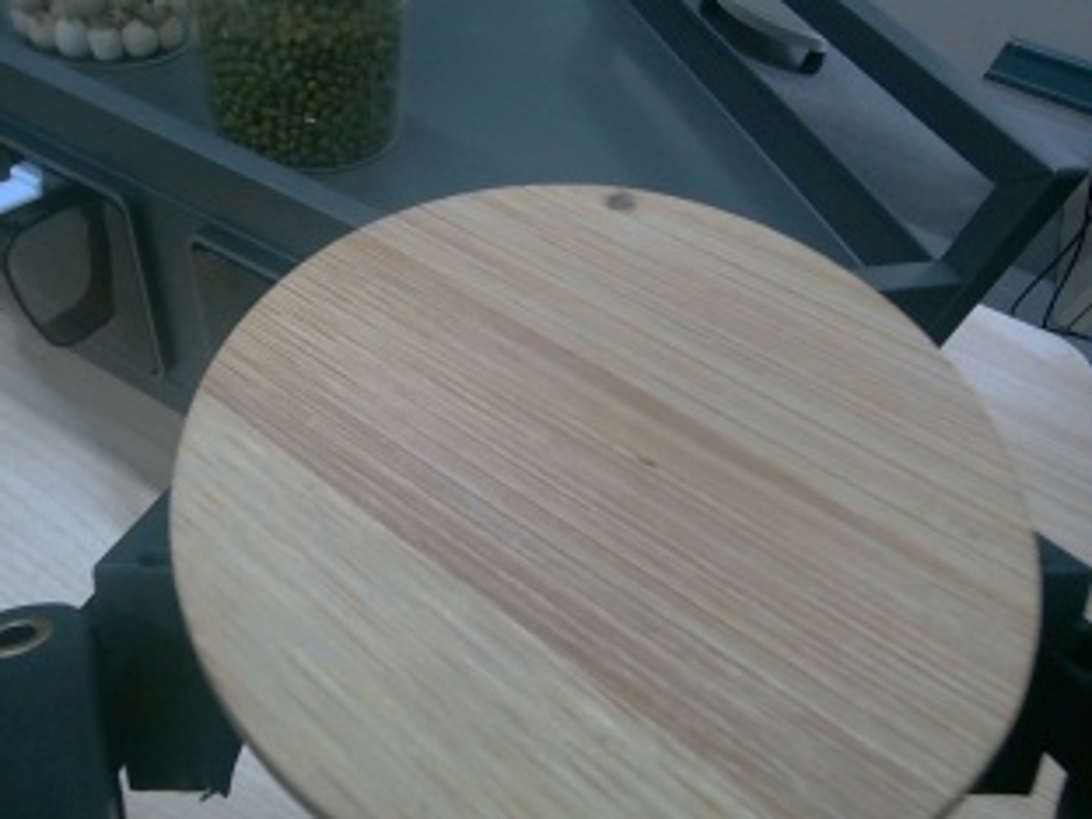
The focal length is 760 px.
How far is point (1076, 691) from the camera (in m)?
0.07
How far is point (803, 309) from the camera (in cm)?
8.3
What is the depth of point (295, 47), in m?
0.20
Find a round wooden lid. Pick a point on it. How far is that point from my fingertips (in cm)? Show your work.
Where the fingertips would meet: at (541, 465), depth ≈ 11.2 cm
Round wooden lid: at (607, 526), depth ≈ 6.8 cm
Forward = object depth - fingertip depth = 6.8 - 11.2 = -4.4 cm
Right of the fingertips ≈ 0.2 cm
Down from the fingertips ≈ 0.3 cm
Straight-line distance = √(forward² + right² + down²) = √((-4.4)² + 0.2² + 0.3²) = 4.4 cm
